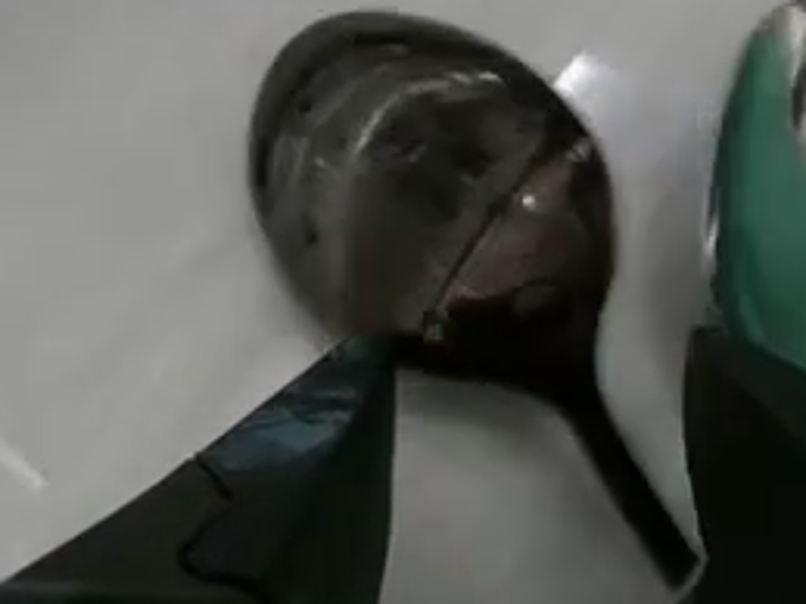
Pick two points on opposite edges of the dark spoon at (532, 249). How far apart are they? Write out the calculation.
Real size ≈ 2.9 cm
Edge pixels: (441, 372), (600, 160)
Size in the image = √((600 - 441)² + (372 - 160)²) = 265 px
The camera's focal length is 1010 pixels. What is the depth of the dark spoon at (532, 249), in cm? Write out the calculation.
Depth = focal length × real size / size in the image = 1010 × 2.9 / 265 = 11.1 cm
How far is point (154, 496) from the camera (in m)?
0.068
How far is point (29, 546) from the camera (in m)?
0.107
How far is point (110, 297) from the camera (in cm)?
11.7
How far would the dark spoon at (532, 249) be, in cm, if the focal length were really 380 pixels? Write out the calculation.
Depth = focal length × real size / size in the image = 380 × 2.9 / 265 = 4.2 cm
